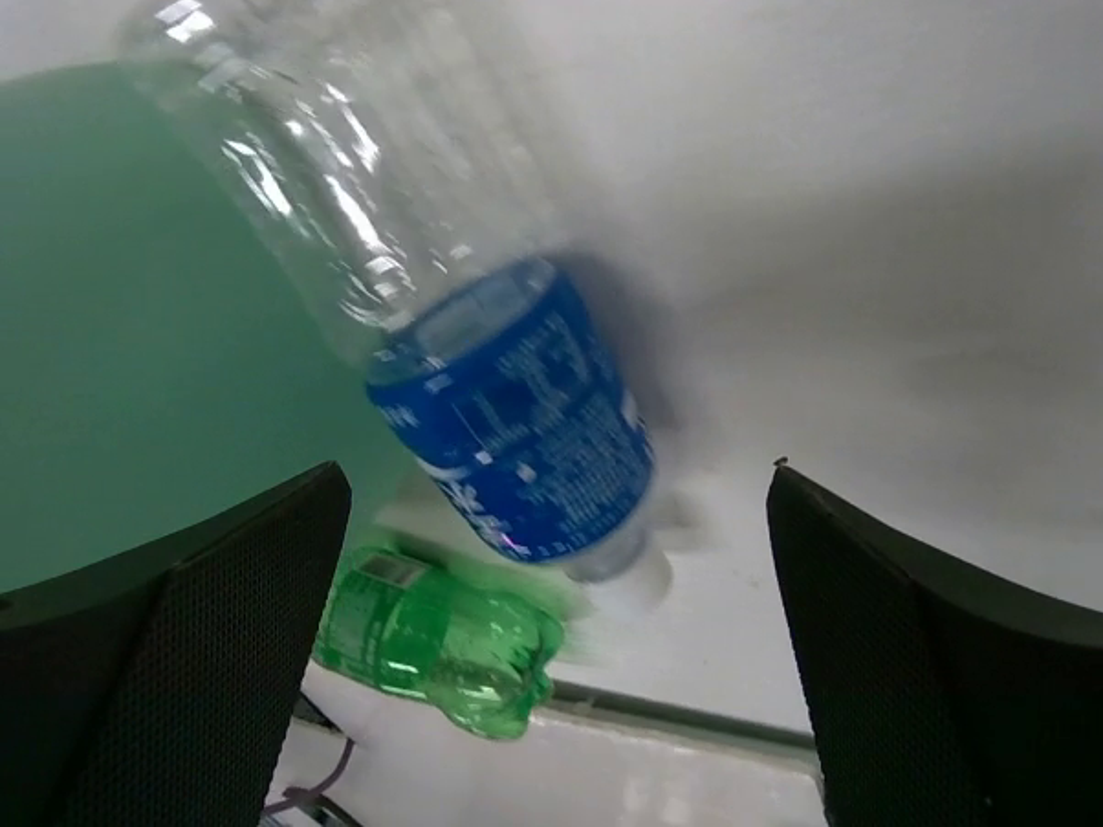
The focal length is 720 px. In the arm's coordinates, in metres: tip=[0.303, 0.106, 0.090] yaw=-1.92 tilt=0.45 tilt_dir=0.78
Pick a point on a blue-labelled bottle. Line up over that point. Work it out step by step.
Blue-labelled bottle: at (323, 74)
Where the gripper would land: (676, 293)
Error right in the picture ≈ -0.111 m
Error up in the picture ≈ 0.047 m
Picture right, in the arm's axes = (cos(yaw), sin(yaw)) = (cos(-1.92), sin(-1.92)) = (-0.342, -0.940)
Picture up, in the arm's axes = (-sin(yaw), cos(yaw)) = (0.940, -0.342)
Move = error right * picture right + error up * picture up = -0.111 * (-0.342, -0.940) + 0.047 * (0.940, -0.342) = (0.082, 0.088) m
New position = tip + move = (0.303, 0.106) + (0.082, 0.088) = (0.385, 0.194) m
Length of the move = sqrt(0.082^2 + 0.088^2) = 0.120 m
Already lined up (within 0.02 m)? 0.120 >= 0.02, so no
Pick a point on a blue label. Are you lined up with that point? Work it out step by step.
Blue label: at (523, 424)
Where the gripper would land: (676, 293)
Error right in the picture ≈ -0.023 m
Error up in the picture ≈ -0.016 m
Picture right, in the arm's axes = (cos(yaw), sin(yaw)) = (cos(-1.92), sin(-1.92)) = (-0.342, -0.940)
Picture up, in the arm's axes = (-sin(yaw), cos(yaw)) = (0.940, -0.342)
Move = error right * picture right + error up * picture up = -0.023 * (-0.342, -0.940) + (-0.016) * (0.940, -0.342) = (-0.007, 0.027) m
New position = tip + move = (0.303, 0.106) + (-0.007, 0.027) = (0.296, 0.133) m
Length of the move = sqrt((-0.007)^2 + 0.027^2) = 0.028 m
Lined up (within 0.02 m)? 0.028 >= 0.02, so no
